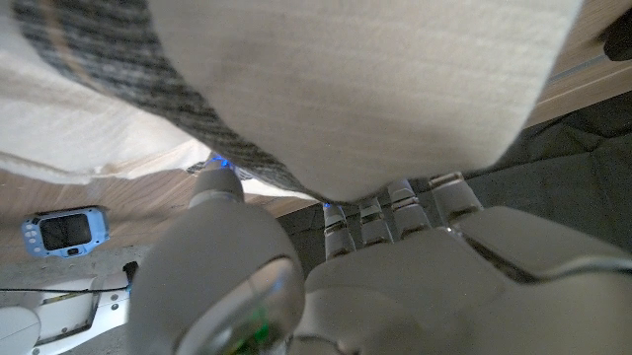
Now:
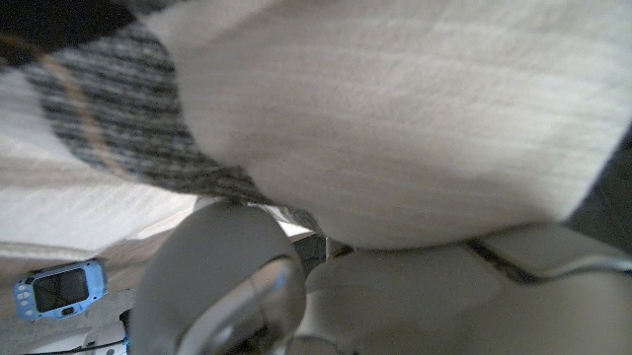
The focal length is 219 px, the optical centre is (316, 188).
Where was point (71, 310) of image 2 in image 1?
[76, 251]
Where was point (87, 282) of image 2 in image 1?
[90, 226]
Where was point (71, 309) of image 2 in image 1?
[76, 250]
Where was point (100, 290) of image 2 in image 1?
[102, 235]
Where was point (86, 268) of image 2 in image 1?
[88, 214]
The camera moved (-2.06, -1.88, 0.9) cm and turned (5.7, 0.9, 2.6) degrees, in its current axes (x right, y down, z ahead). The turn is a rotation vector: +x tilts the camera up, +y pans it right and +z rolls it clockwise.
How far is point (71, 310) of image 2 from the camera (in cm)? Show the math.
Same point in image 1: (76, 251)
Lens distortion: small, but non-square pixels can throw off triangulation
Depth by eye ~ 28.5 cm
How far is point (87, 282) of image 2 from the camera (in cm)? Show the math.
Same point in image 1: (90, 226)
Lens distortion: small, but non-square pixels can throw off triangulation
Depth by eye ~ 29.6 cm
